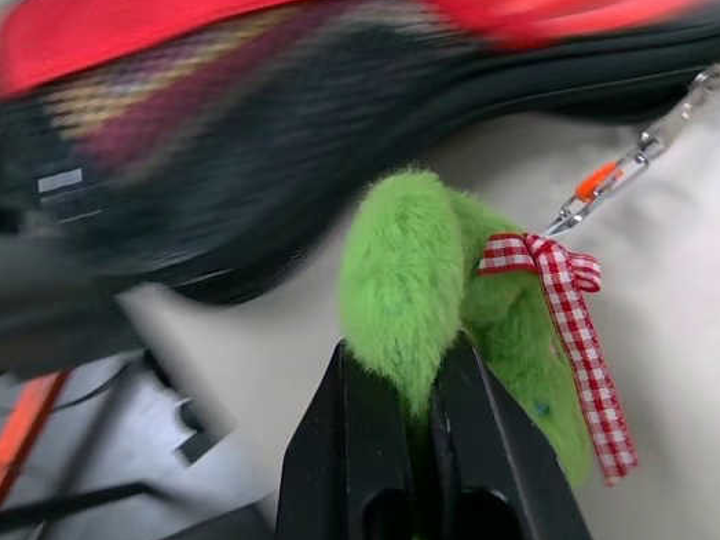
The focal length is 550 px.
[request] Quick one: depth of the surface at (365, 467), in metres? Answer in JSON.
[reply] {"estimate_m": 0.061}
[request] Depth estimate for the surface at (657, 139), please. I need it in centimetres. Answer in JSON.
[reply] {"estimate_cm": 13.6}
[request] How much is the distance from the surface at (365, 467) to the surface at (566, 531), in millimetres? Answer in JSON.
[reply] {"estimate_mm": 23}
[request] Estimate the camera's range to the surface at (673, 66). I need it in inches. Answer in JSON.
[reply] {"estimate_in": 5.0}
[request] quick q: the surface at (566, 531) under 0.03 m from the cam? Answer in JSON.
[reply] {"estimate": false}
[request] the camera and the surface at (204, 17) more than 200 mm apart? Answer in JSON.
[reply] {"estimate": false}
